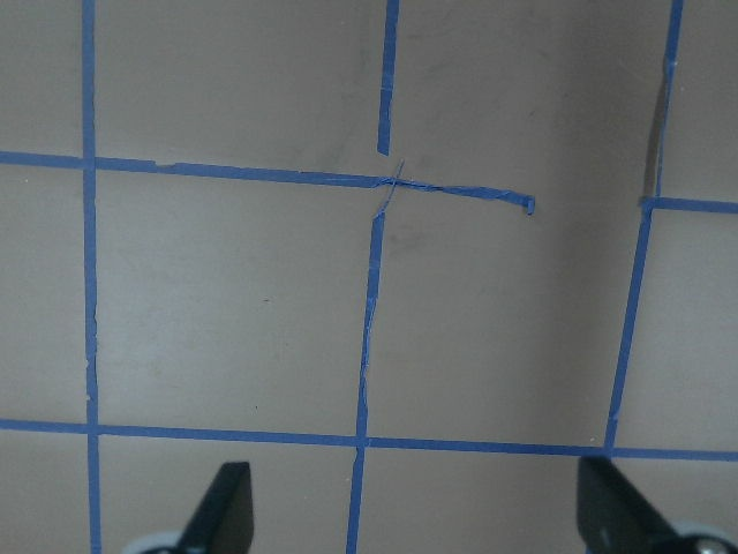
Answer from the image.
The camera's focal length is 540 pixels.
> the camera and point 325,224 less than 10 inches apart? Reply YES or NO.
NO
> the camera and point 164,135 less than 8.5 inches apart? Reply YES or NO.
NO
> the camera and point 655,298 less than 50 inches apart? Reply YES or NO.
YES
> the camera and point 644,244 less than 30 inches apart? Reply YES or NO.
YES
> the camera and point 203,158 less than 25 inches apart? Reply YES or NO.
YES
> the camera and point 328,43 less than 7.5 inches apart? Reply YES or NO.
NO
